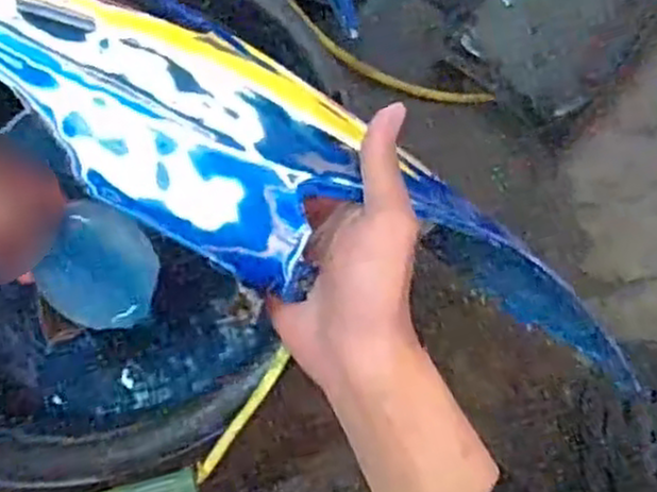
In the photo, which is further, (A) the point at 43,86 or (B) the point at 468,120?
(B) the point at 468,120

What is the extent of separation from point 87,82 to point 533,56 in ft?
1.544

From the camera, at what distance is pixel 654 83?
720mm

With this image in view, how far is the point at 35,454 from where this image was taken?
439 mm

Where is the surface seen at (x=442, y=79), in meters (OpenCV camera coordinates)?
(0.106, -0.156, 0.732)

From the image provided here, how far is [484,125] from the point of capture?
72.9 cm

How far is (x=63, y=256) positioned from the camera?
464 millimetres

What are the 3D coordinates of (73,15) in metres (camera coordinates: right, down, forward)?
(-0.119, -0.108, 0.357)

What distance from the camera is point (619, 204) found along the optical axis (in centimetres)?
71.3

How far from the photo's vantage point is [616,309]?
27.97 inches

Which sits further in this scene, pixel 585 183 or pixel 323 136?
pixel 585 183

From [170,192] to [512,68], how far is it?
0.446 meters

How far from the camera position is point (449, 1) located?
722 millimetres

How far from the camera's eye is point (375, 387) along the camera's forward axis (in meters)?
0.380

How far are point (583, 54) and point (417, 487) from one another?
0.461 meters

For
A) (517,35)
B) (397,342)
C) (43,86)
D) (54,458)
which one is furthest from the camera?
(517,35)

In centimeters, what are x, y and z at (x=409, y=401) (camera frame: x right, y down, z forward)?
(3.7, 7.1, 38.2)

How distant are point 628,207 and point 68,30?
20.91 inches

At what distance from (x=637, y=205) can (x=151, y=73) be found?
1.654 feet

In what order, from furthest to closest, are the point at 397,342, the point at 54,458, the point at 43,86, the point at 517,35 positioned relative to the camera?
1. the point at 517,35
2. the point at 54,458
3. the point at 397,342
4. the point at 43,86

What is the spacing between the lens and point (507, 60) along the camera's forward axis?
713 mm

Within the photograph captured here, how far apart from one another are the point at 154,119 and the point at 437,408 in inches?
7.36

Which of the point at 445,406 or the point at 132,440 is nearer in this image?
the point at 445,406
